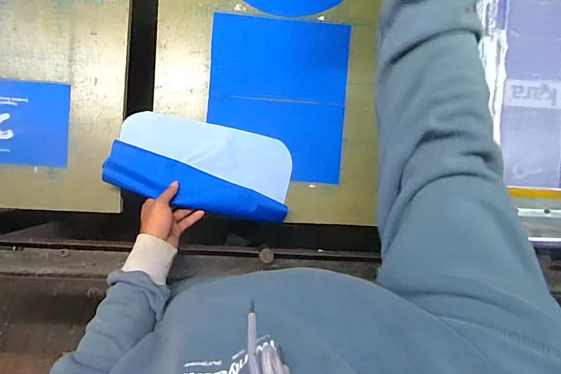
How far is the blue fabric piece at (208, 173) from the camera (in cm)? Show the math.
Edge pixels: (111, 147), (288, 185)
Real size ≈ 32.5 cm
Size in pixels = √((288 - 111)² + (185 - 147)²) = 181 px
Focal length ≈ 360 px
Depth = focal length × real size / size in pixels = 360 × 32.5 / 181 = 64.6 cm
